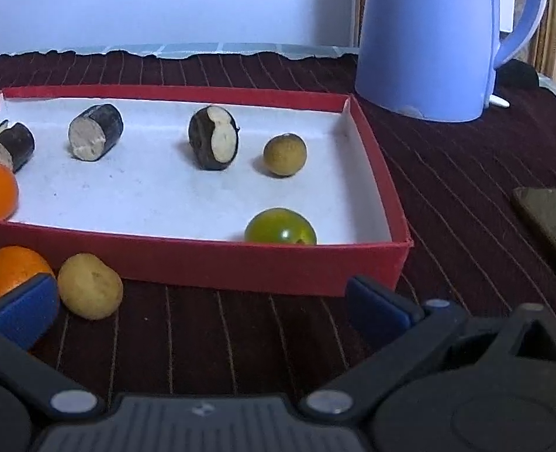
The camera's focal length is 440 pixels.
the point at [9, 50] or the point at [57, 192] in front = point at [57, 192]
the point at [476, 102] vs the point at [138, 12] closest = point at [476, 102]
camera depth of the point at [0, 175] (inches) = 8.3
